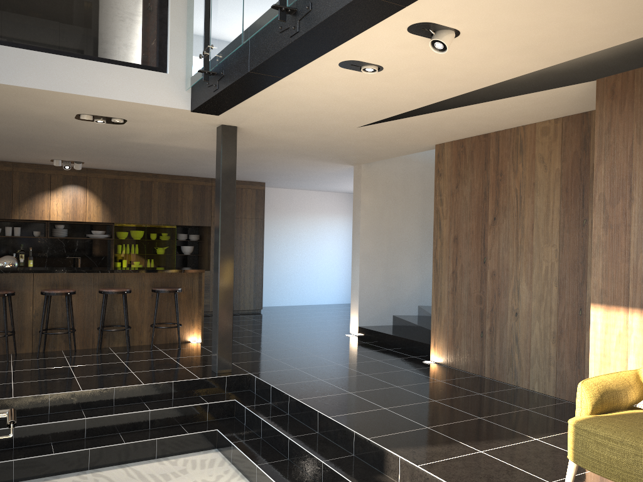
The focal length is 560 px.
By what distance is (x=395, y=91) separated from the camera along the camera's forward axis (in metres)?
4.60

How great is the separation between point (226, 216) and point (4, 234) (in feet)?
19.9

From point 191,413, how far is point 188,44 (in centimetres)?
357

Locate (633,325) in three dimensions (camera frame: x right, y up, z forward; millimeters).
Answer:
(2169, -533, 3866)

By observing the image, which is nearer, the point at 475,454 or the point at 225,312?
the point at 475,454

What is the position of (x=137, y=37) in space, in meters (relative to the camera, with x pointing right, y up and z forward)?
(-7.25, 8.29, 21.90)

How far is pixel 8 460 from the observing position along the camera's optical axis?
14.6 feet

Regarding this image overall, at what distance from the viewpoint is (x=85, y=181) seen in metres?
9.86

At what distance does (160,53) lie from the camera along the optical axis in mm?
5321

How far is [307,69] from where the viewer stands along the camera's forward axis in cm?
407

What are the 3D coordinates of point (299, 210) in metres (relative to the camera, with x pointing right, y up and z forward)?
(-0.52, 0.89, 12.95)

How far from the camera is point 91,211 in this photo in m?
9.92

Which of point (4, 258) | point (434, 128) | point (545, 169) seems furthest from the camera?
point (4, 258)

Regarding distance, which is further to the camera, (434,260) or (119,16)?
(119,16)

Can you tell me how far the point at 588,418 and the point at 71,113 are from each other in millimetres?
5308

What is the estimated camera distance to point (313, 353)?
7.25 metres

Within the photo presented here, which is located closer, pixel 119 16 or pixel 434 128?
pixel 434 128

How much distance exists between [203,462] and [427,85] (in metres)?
3.75

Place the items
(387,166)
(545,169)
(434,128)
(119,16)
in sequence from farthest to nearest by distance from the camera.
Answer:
(119,16), (387,166), (434,128), (545,169)

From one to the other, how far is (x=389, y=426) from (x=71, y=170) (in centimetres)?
778

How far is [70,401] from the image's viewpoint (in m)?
5.17

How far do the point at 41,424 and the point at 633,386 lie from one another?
4.59 metres

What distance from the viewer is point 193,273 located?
311 inches
